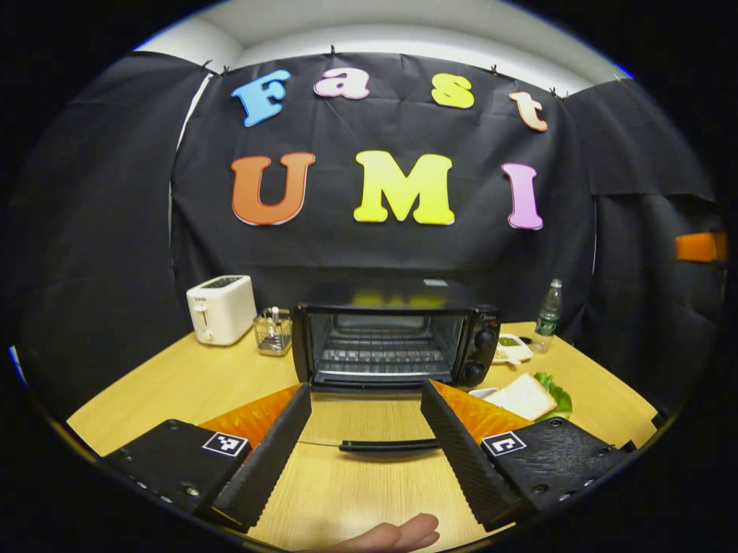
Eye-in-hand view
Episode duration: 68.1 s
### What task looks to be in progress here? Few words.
Preparing food with an oven

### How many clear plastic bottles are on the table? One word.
One

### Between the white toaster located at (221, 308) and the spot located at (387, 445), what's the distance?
18.6 in

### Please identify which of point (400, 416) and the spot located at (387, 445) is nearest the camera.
the spot located at (387, 445)

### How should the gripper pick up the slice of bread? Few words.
Gently, by the edges, without squashing it

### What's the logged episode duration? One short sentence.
The episode lasted 68.1 s.

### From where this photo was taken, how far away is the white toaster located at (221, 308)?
19.4 in

